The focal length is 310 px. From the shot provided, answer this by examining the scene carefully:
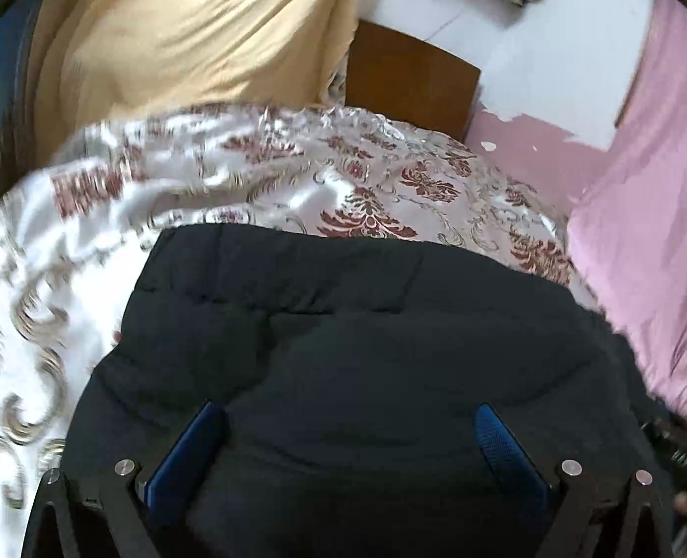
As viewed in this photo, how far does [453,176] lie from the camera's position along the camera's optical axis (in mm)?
759

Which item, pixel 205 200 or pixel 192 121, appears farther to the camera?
pixel 192 121

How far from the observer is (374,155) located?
75.6cm

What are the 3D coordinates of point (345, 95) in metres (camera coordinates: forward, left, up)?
(1.238, -0.007, 0.857)

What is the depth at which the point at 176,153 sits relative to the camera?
0.37m

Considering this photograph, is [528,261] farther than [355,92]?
No

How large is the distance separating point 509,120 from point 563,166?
439 millimetres

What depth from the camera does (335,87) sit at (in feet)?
3.91

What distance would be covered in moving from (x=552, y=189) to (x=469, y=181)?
1.624 feet

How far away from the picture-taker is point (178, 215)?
0.961 feet

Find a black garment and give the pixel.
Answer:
[353, 357]

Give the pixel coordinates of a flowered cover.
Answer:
[263, 178]

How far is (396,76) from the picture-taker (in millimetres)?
1226

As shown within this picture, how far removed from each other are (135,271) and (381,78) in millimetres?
1425

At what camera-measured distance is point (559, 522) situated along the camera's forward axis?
3.7 cm

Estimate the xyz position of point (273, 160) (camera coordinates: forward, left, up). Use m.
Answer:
(0.457, 0.111, 0.193)

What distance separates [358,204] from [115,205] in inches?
13.05

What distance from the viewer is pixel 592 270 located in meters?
0.56

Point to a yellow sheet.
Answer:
(179,54)
